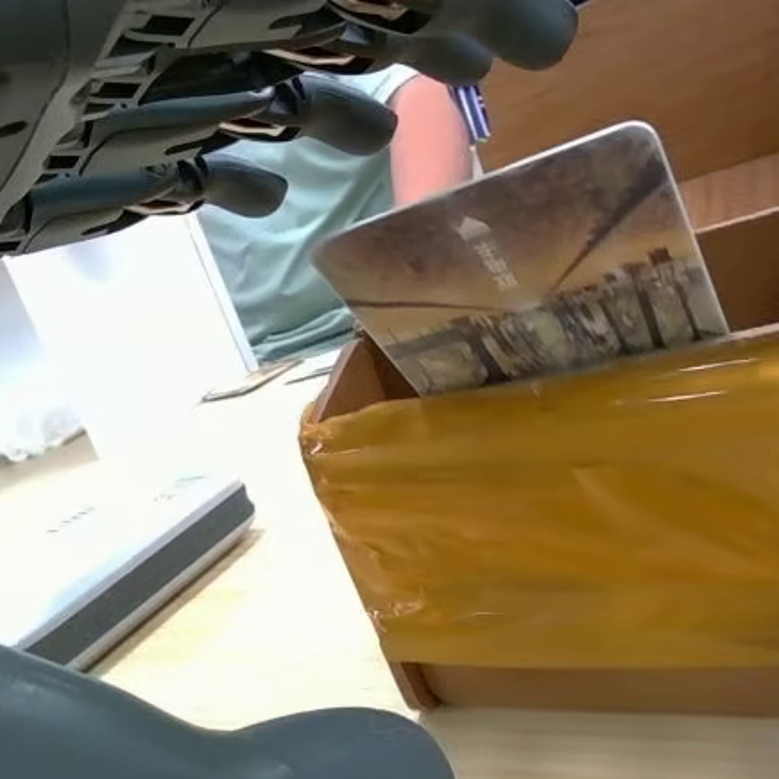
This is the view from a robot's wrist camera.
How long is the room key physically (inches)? 2.0 inches
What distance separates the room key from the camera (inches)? 4.3 inches
